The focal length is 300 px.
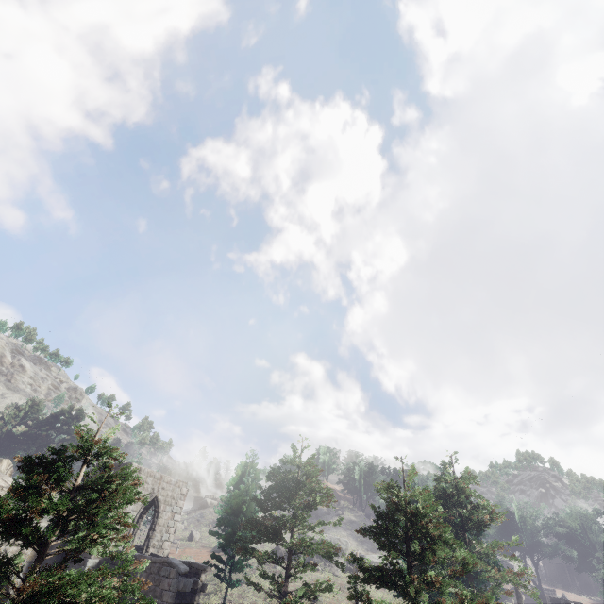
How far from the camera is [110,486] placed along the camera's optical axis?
9.67 m

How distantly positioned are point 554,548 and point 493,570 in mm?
46854

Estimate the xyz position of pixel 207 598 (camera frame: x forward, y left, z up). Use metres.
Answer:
(25.84, 8.12, -25.40)

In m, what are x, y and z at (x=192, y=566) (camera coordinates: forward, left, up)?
(18.80, 6.78, -16.48)

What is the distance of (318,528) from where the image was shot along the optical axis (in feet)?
203

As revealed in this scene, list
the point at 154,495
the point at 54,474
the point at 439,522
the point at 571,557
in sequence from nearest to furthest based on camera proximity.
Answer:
the point at 54,474 → the point at 439,522 → the point at 154,495 → the point at 571,557

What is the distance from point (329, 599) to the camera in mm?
29328

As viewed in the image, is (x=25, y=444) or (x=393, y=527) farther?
(x=25, y=444)

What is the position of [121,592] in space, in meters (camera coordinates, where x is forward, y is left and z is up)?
(8.70, 5.21, -8.36)

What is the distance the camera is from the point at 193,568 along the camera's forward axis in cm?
1877

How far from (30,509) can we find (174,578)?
12216mm

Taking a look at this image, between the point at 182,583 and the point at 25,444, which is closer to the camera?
the point at 182,583

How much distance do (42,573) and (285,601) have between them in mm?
12152

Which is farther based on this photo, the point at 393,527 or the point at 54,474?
the point at 393,527

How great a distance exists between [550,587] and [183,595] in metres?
75.3

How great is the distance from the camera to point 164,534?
2170cm

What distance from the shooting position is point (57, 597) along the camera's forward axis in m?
7.45

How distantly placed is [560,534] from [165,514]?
64426mm

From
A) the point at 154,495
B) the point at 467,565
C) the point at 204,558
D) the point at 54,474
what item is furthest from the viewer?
the point at 204,558

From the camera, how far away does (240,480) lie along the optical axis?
3612 centimetres

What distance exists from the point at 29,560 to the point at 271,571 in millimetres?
26660

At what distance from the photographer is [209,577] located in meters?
31.7

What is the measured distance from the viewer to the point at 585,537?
1948 inches
